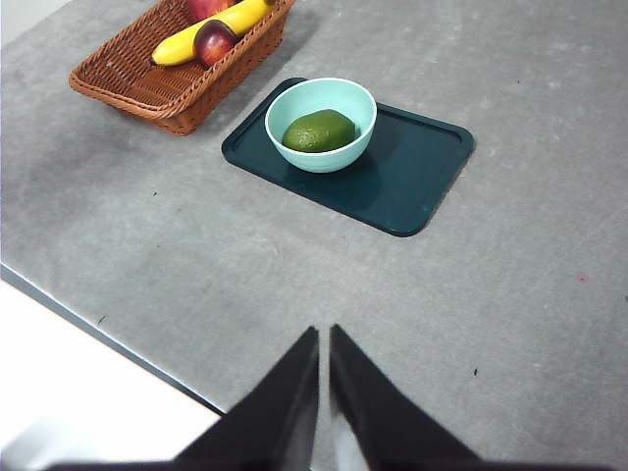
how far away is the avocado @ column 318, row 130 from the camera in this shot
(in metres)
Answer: about 0.468 metres
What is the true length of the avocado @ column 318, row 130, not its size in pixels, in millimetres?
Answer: about 79 millimetres
